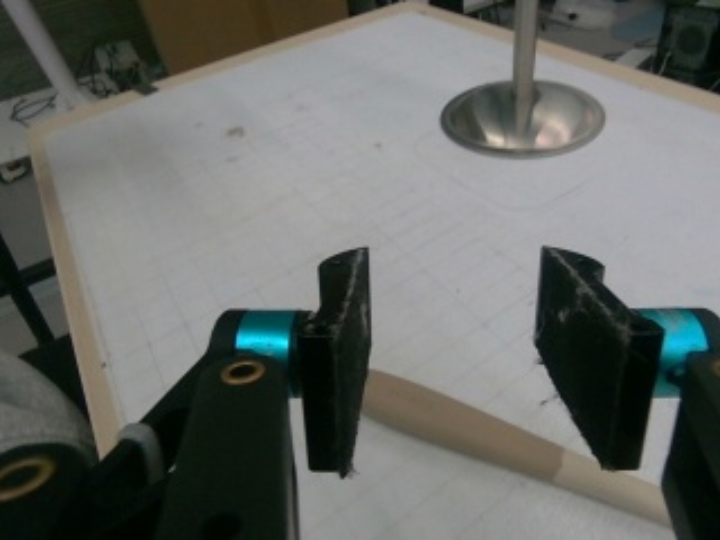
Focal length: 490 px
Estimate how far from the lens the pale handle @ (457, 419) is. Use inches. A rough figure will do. 9 in
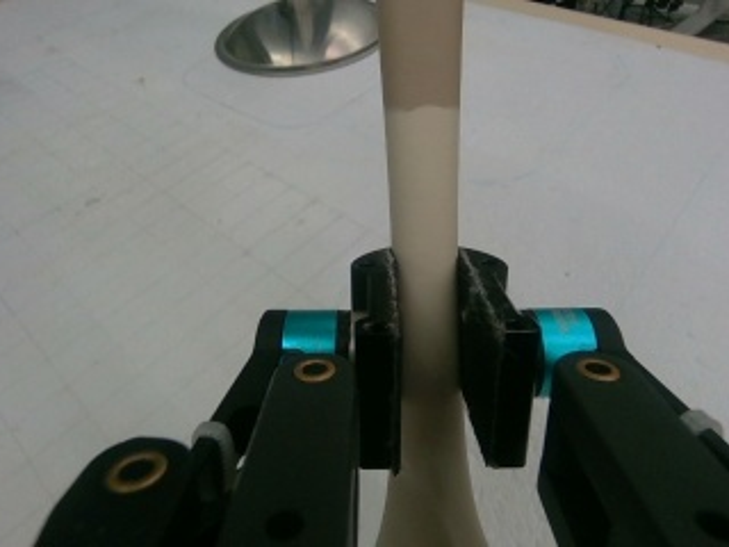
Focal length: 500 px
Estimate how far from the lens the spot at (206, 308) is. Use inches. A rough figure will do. 9 in
